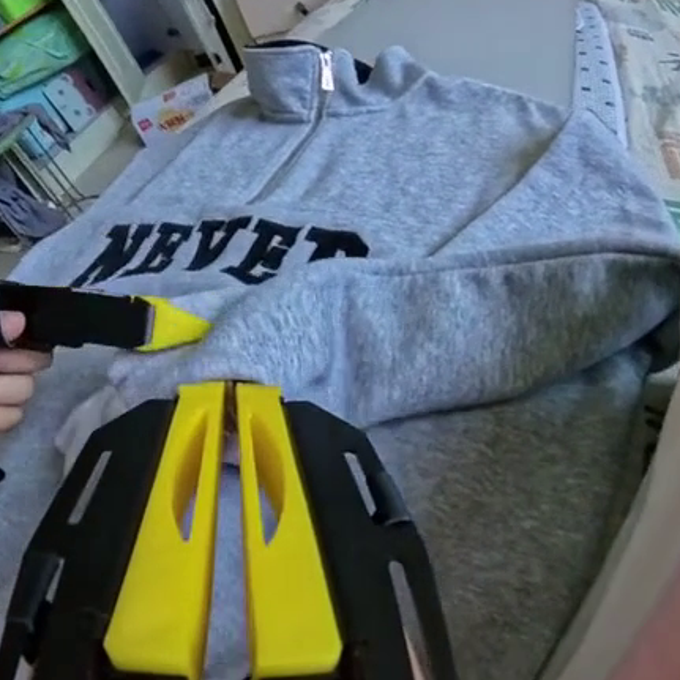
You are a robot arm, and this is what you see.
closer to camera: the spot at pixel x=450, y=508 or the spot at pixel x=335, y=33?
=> the spot at pixel x=450, y=508
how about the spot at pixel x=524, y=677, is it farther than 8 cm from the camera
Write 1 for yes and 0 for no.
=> 1
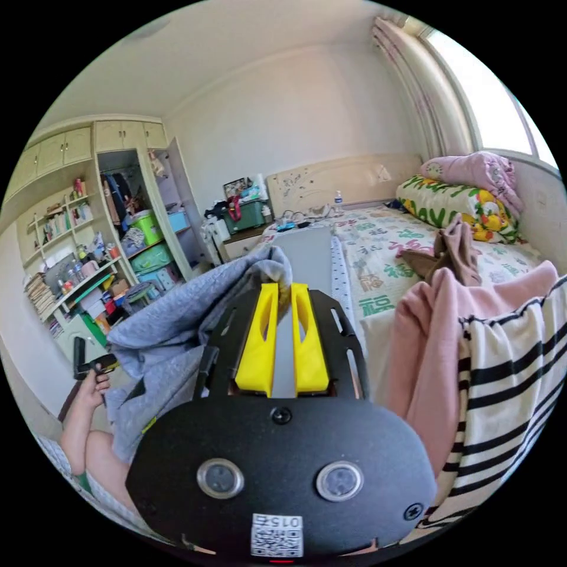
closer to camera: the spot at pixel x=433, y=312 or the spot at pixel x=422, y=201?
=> the spot at pixel x=433, y=312
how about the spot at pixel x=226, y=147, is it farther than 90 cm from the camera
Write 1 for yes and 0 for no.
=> 1
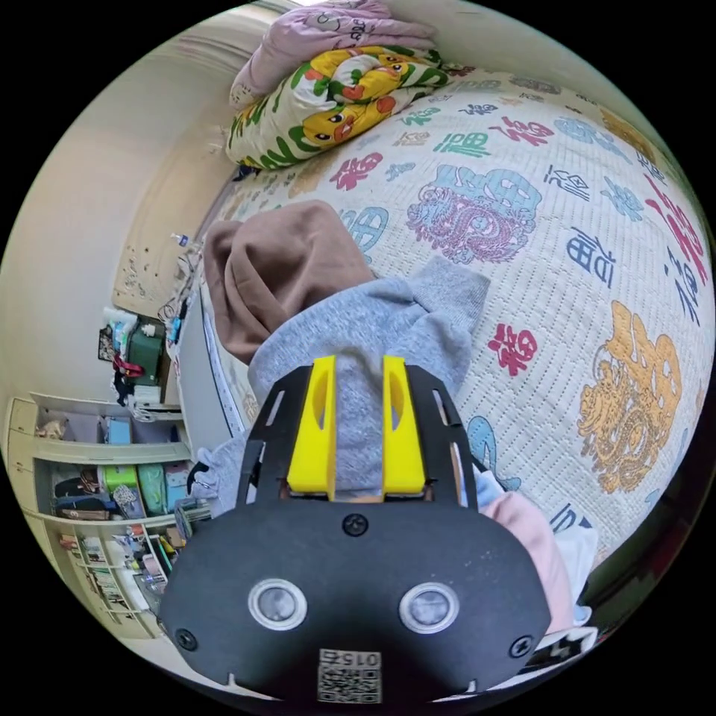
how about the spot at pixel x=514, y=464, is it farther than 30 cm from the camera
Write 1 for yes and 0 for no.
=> 0
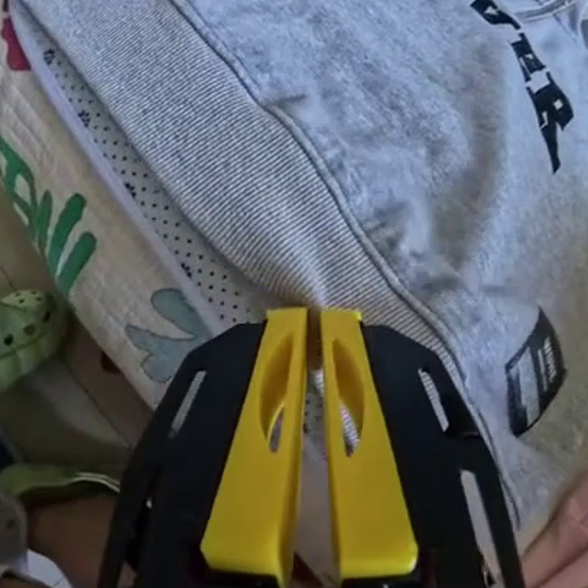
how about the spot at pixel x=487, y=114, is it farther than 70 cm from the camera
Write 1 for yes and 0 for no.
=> 0
